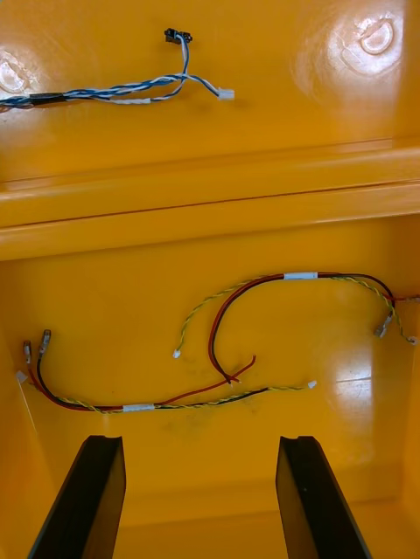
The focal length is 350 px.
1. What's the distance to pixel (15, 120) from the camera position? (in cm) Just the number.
19.8
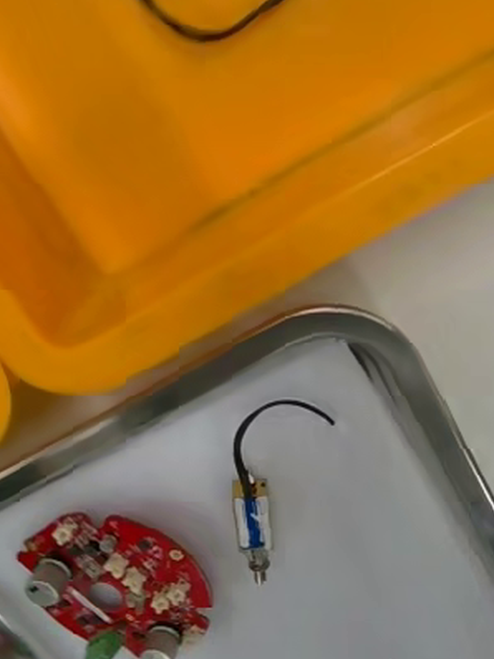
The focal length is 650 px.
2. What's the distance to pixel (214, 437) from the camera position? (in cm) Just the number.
28.0
